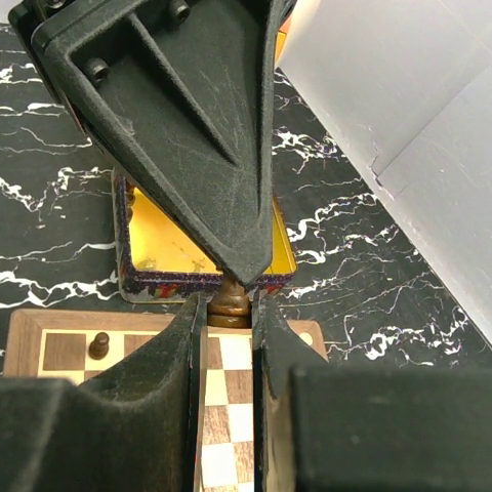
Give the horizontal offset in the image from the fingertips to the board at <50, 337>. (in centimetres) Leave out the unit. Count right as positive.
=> -15
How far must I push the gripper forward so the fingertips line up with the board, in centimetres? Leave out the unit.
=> 9
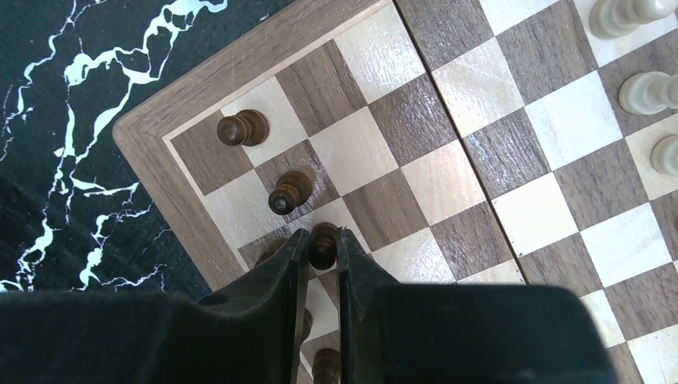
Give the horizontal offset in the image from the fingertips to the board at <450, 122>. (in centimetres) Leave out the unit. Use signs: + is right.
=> 6
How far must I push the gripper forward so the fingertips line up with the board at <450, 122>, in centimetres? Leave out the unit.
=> 3
